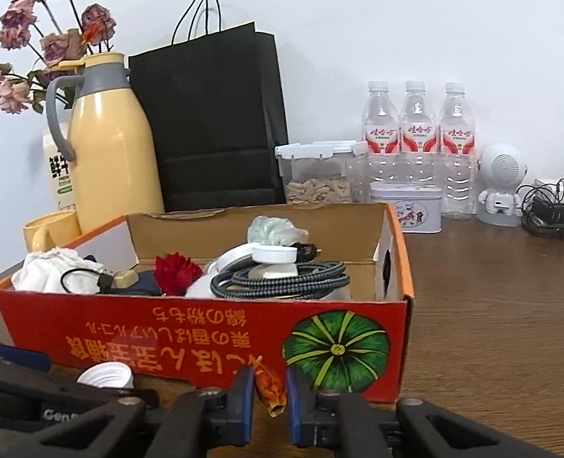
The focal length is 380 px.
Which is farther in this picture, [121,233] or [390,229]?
[121,233]

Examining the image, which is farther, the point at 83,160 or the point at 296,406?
the point at 83,160

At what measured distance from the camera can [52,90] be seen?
431 millimetres

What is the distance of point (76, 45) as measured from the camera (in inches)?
20.39

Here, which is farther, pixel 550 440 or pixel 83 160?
pixel 83 160

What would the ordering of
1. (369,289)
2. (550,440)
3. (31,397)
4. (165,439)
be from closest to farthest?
(165,439) → (31,397) → (550,440) → (369,289)

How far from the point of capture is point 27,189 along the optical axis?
0.876 m

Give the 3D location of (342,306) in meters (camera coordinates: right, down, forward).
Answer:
(0.031, 0.039, 0.188)

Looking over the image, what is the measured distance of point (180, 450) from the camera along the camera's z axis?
0.061 meters

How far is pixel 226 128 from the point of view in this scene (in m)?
0.580

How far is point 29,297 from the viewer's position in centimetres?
24.0

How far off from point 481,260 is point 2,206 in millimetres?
1210

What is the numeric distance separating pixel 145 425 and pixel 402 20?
0.681 m

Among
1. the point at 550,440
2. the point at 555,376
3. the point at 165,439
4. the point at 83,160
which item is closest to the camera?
the point at 165,439

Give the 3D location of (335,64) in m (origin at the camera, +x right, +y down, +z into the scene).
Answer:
(0.094, -0.292, 0.615)

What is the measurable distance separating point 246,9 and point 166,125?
26.7 cm

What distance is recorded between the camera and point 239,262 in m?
0.266

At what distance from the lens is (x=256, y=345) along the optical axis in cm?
20.7

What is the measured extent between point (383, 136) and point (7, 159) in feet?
3.243

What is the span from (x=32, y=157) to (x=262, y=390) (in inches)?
37.52

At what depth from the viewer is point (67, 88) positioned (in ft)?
2.021

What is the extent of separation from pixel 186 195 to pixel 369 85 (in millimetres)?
360

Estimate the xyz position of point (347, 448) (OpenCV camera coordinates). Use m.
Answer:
(0.013, 0.042, 0.064)
